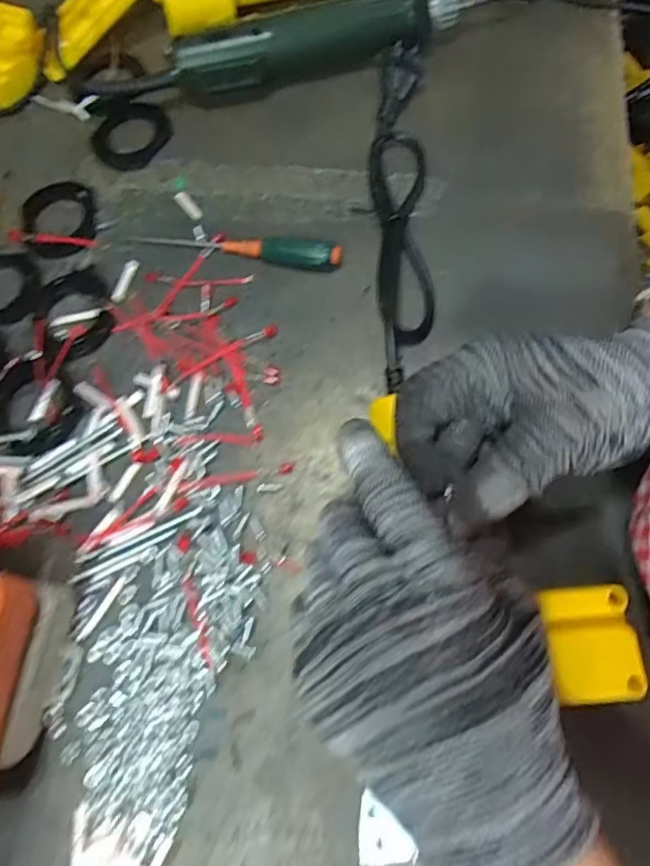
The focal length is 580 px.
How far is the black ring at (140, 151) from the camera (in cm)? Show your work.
Opposite edges: (90, 136), (172, 136)
Physical size ≈ 6.0 cm
Size in the image = 172 - 90 = 82 px
Distance = focal length · physical size / size in the image = 580 · 6.0 / 82 = 42.4 cm
